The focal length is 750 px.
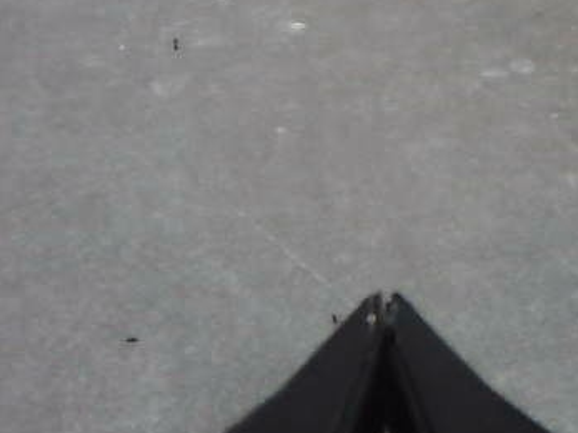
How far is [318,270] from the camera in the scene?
11.89 inches

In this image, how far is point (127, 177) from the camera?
36.5cm

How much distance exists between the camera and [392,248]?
12.09 inches

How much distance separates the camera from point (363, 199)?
1.099 feet

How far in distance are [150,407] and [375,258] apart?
0.101 meters

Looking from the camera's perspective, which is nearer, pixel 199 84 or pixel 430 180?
pixel 430 180

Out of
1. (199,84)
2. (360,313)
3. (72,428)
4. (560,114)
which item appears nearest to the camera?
(360,313)

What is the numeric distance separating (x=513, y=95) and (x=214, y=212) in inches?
6.85

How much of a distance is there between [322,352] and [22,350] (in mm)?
205

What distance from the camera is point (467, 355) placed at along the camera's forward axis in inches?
10.24

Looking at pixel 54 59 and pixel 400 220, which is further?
pixel 54 59

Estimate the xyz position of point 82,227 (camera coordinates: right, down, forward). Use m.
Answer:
(-0.087, 0.004, 0.339)

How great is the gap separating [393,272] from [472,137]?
105mm

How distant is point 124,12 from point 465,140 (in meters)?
0.272

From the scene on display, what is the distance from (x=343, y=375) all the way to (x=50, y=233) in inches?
10.26

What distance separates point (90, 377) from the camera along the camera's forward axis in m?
0.273

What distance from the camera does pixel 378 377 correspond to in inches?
4.45

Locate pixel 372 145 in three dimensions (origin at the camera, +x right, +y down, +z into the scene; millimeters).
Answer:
(40, -35, 367)

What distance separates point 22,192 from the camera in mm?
363

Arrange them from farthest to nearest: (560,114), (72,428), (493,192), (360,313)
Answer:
(560,114) → (493,192) → (72,428) → (360,313)

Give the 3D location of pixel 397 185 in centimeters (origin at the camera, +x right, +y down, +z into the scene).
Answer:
(4.9, -1.4, 34.0)

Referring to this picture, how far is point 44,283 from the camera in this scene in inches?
12.33
